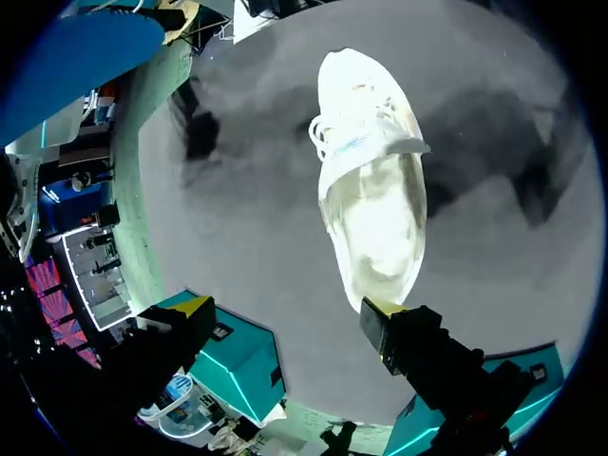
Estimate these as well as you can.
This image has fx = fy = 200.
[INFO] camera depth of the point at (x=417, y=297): 23.5 cm
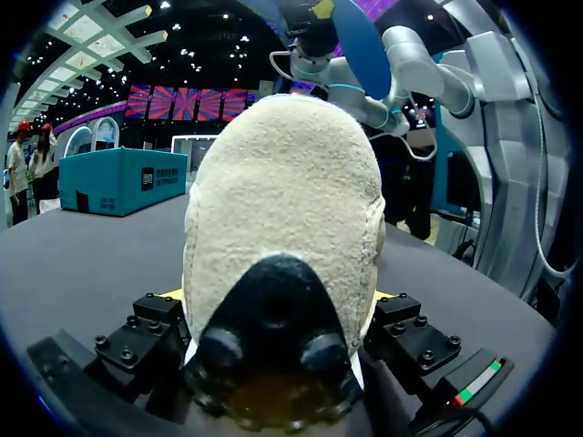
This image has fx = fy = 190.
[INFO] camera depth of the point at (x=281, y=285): 4.6 cm
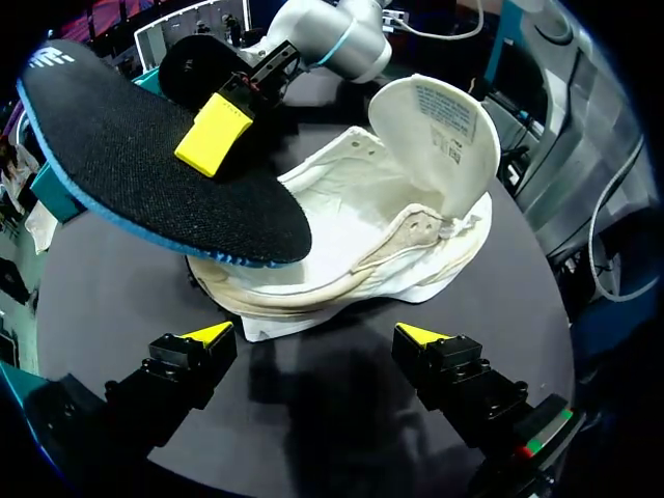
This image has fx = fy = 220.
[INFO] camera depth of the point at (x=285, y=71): 12.1 cm
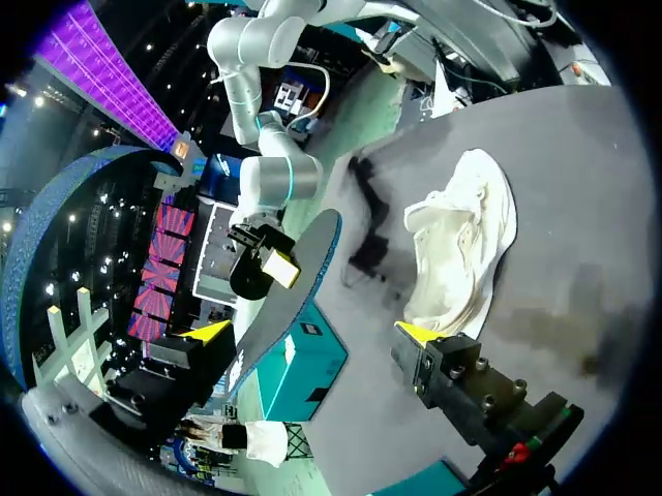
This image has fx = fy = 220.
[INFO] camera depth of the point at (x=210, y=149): 521.8 cm
